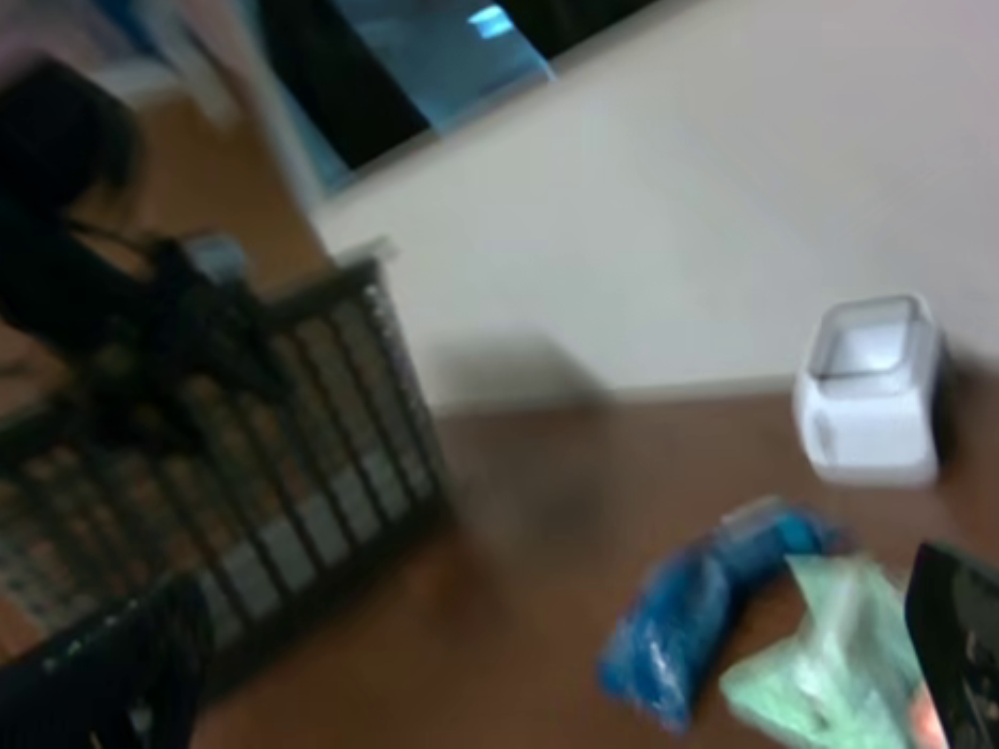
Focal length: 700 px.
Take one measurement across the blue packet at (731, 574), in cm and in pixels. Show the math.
True size ≈ 15.0 cm
Endpoints: (628, 700), (787, 507)
Size in the image = √((787 - 628)² + (700 - 507)²) = 250 px
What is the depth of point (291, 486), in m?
0.594
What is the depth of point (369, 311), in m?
0.641
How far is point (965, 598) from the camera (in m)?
0.082
